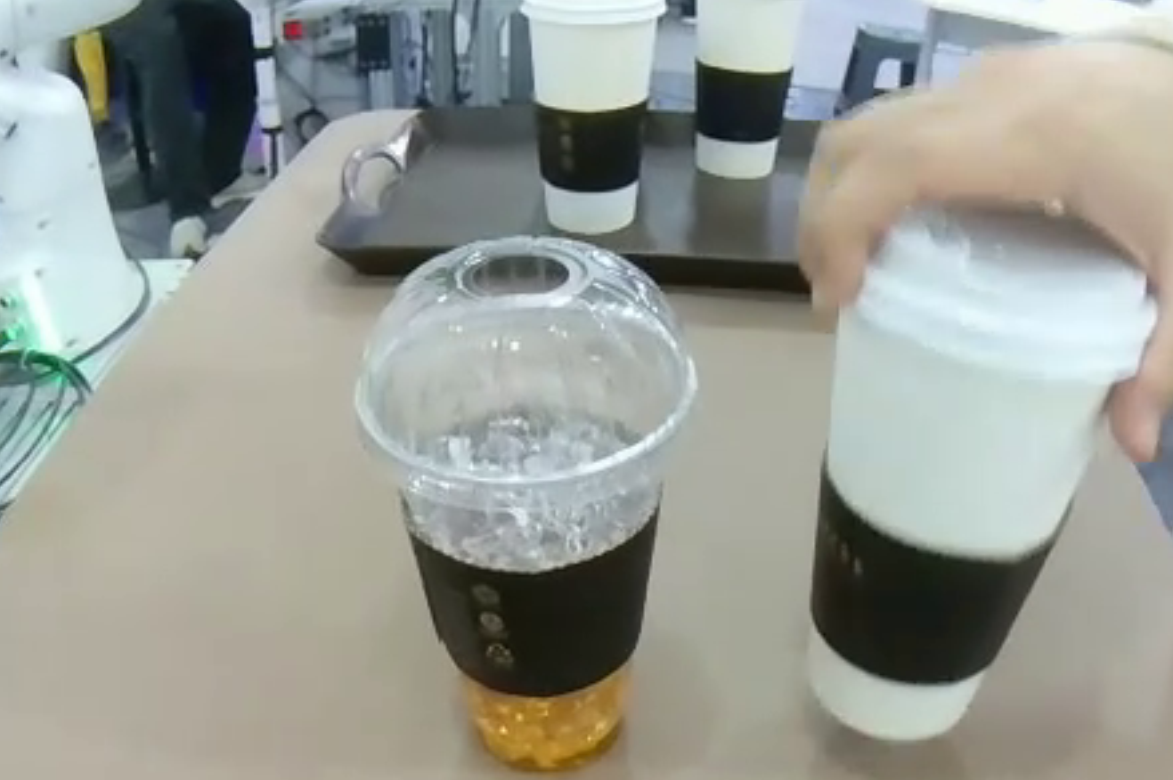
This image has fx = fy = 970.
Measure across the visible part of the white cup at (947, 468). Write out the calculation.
True size ≈ 7.1 cm
Opposite edges: (832, 413), (1058, 521)
Size in pixels = √((1058 − 832)² + (521 − 413)²) = 250 px
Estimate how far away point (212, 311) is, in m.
0.55
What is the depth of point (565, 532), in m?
0.24
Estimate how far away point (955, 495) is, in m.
0.25
